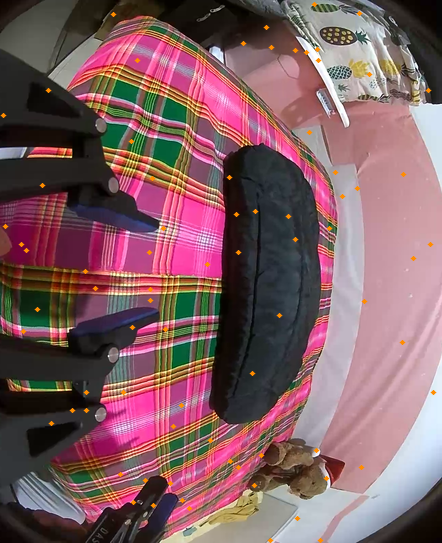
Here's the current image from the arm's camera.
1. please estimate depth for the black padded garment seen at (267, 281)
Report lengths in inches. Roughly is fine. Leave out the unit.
11
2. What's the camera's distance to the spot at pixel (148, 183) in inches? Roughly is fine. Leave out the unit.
8
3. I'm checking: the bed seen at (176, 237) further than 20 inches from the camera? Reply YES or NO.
NO.
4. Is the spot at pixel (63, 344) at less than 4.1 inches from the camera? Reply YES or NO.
NO.
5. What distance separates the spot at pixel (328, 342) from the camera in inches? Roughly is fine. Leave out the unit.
31
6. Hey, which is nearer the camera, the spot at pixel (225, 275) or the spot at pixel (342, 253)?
spot at pixel (225, 275)
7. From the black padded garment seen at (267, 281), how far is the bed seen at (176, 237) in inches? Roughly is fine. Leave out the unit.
5
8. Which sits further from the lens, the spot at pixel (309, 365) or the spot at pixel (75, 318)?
spot at pixel (309, 365)
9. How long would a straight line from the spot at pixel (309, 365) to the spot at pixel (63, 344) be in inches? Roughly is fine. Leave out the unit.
35
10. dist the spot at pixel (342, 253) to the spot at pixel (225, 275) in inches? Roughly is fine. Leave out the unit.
29
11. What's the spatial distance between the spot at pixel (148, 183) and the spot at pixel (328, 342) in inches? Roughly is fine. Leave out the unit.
37
